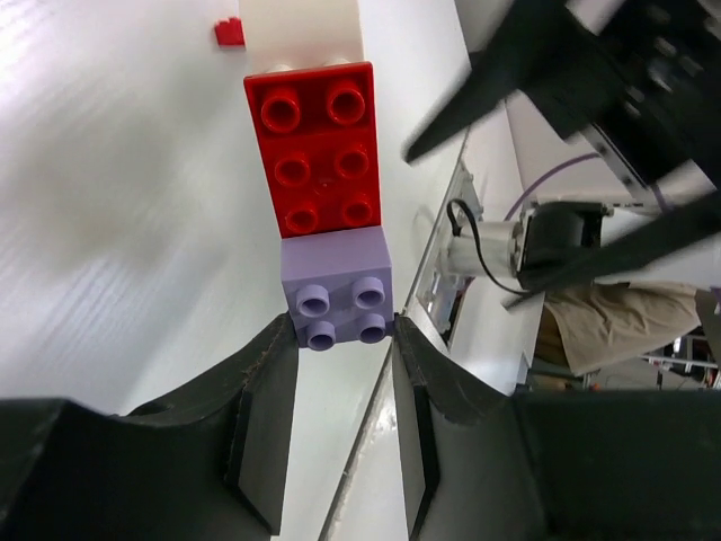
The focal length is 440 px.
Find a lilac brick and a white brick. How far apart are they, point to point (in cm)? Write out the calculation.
Lilac brick: at (338, 295), depth: about 12.6 cm
White brick: at (302, 32), depth: about 11.6 cm
Difference across the image: about 7.1 cm
Depth difference = 12.6 - 11.6 = 1.0 cm
Total distance = sqrt(difference across the image^2 + depth difference^2) = sqrt(7.1^2 + 1.0^2) = 7.2 cm
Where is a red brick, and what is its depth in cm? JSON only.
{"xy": [319, 147], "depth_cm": 11.7}
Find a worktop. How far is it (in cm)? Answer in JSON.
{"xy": [113, 225], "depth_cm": 19.7}
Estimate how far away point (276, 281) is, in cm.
28.7
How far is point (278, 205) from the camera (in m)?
0.125
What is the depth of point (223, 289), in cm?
25.1
